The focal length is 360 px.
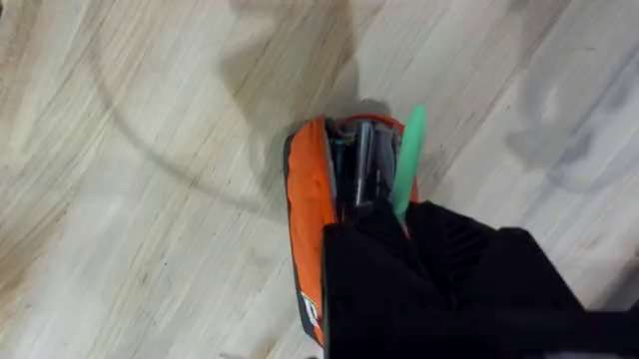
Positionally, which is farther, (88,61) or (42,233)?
(42,233)

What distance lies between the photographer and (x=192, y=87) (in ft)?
0.945

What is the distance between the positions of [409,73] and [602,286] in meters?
0.346

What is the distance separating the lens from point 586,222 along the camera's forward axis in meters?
0.386

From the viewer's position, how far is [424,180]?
34.3 cm

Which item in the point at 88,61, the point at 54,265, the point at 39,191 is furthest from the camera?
the point at 54,265

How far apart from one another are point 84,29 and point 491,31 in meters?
0.321

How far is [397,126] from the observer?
0.266 m

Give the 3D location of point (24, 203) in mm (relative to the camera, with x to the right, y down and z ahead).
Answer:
(-239, 17, 297)

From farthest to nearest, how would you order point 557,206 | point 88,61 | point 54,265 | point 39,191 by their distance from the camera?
point 557,206 > point 54,265 > point 39,191 > point 88,61

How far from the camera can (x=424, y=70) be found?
12.22 inches

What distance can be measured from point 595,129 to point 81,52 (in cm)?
45.5

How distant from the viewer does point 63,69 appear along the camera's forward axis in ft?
0.890

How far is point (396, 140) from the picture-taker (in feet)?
0.876

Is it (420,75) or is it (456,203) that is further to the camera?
(456,203)

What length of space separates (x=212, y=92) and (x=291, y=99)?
0.063 meters

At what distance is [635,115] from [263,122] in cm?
35.9

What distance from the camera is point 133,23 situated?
10.58 inches

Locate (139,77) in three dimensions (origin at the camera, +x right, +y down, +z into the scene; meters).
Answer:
(-0.137, -0.082, 0.280)

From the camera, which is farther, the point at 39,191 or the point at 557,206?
the point at 557,206

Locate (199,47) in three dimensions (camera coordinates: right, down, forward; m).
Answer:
(-0.090, -0.105, 0.280)

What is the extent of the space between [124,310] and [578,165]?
462 millimetres

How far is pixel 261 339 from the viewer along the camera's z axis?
1.221 ft
